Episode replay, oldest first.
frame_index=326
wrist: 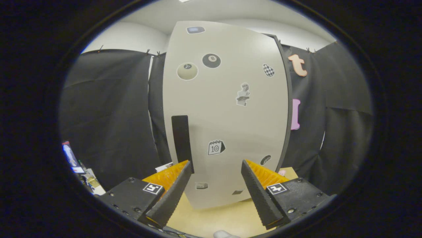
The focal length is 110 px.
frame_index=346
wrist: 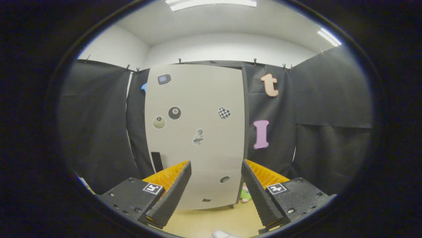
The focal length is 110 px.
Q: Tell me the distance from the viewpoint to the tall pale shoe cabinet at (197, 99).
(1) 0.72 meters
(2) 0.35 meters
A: (2) 0.35 meters
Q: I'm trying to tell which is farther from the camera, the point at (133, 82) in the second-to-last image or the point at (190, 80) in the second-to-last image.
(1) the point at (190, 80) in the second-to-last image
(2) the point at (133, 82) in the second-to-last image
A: (2) the point at (133, 82) in the second-to-last image
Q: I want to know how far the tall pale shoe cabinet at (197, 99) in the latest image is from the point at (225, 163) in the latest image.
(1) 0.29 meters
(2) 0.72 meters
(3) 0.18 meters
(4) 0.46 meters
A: (1) 0.29 meters
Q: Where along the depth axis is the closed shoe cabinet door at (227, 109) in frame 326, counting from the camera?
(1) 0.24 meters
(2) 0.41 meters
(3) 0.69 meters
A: (1) 0.24 meters
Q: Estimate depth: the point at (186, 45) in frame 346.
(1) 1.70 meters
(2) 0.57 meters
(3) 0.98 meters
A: (3) 0.98 meters
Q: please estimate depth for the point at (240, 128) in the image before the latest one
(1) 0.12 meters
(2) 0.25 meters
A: (2) 0.25 meters
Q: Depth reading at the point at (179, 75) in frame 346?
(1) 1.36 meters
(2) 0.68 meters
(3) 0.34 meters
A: (3) 0.34 meters
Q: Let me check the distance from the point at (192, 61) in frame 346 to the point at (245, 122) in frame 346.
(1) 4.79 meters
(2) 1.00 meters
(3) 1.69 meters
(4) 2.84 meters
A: (2) 1.00 meters
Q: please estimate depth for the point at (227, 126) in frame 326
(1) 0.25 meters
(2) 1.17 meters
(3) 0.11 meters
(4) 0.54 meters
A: (1) 0.25 meters
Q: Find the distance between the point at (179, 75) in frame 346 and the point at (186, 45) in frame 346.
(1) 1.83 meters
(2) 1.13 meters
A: (2) 1.13 meters
